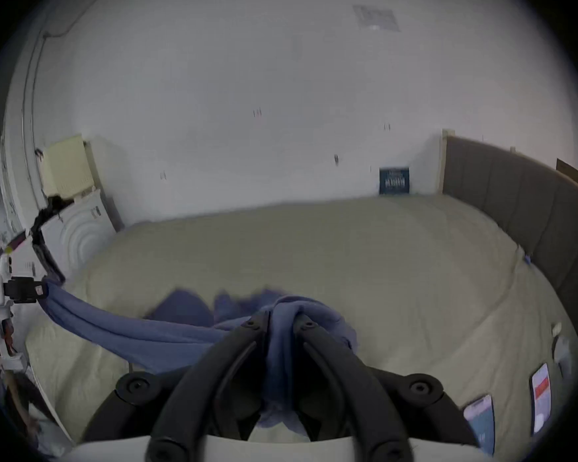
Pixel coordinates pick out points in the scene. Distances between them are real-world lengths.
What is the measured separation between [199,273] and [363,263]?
1.495 feet

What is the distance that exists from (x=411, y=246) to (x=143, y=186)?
145.0cm

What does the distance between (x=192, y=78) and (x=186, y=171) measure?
20.50 inches

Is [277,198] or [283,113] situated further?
[277,198]

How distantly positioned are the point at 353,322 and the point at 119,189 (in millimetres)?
1600

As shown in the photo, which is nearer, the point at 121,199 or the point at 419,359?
the point at 419,359

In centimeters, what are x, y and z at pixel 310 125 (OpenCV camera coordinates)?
(10.2, -48.8, 78.5)

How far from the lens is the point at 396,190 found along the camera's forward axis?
89.2 cm

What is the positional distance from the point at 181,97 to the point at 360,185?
3.447 feet

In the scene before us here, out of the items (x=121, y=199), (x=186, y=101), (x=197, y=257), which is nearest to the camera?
(x=197, y=257)

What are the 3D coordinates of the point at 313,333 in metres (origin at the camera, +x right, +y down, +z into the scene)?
(0.012, 0.050, 0.082)

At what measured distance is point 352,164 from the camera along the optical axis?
85.8cm

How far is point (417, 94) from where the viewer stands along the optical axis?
0.634 m

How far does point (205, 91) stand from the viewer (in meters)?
0.707

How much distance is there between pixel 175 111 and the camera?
2.463 feet

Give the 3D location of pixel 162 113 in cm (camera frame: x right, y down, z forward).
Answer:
(-69.2, -65.3, 75.1)

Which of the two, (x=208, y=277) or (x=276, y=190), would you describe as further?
(x=276, y=190)

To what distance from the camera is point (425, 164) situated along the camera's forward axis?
805 millimetres

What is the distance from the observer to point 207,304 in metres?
0.388

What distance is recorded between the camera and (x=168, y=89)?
681 mm

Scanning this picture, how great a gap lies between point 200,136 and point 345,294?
0.961 meters

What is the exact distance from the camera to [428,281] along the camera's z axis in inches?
13.59

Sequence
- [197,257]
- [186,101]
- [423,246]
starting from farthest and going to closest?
[186,101]
[197,257]
[423,246]
